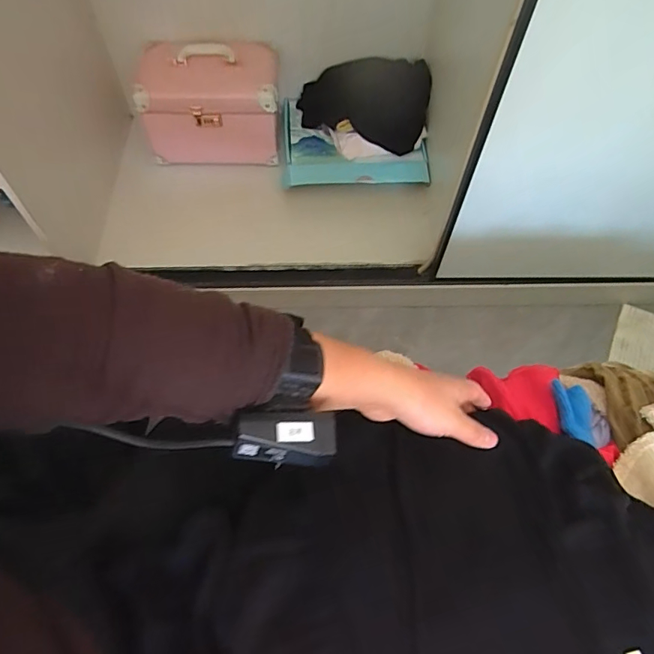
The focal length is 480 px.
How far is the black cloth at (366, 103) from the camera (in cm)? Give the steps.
Edge pixels: (296, 106), (429, 106)
Actual span ≈ 33.9 cm
Span in the image = 429 − 296 = 133 px
Distance from the camera = focal length × actual span / span in the image = 480 × 33.9 / 133 = 122.3 cm
